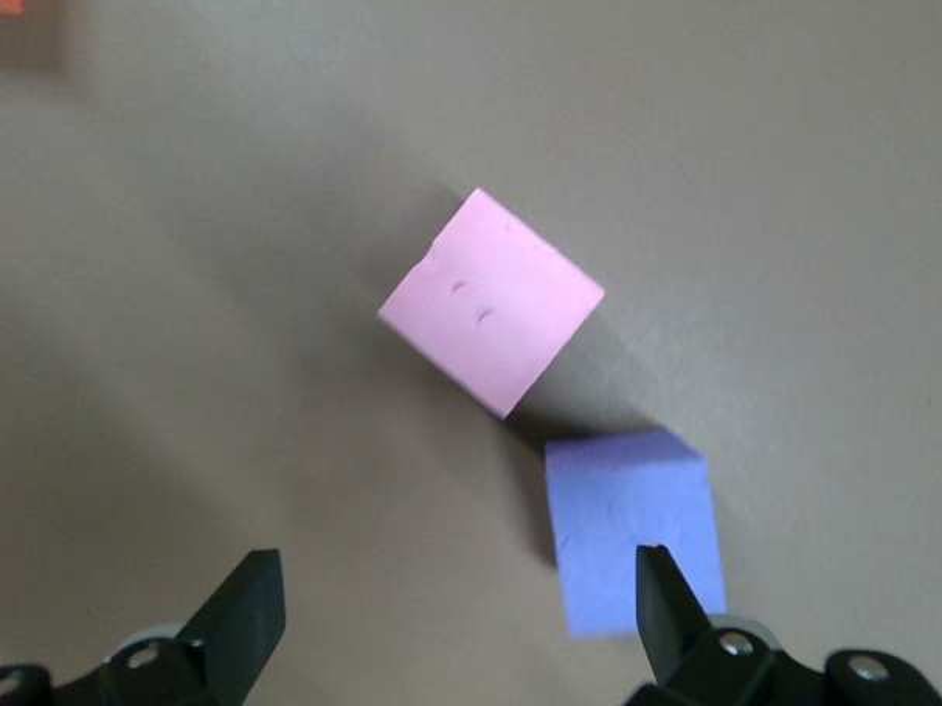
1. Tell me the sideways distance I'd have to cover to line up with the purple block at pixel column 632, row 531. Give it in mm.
Should be 59mm to the right.
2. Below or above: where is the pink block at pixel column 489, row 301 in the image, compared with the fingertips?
The pink block at pixel column 489, row 301 appears above the fingertips in the image.
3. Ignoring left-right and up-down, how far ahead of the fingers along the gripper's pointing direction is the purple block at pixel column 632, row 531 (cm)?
Estimated 5.0cm.
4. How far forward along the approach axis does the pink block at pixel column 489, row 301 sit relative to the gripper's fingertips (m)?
0.063m in the pointing direction.
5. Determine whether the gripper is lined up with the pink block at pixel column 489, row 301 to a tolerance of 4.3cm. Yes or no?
No
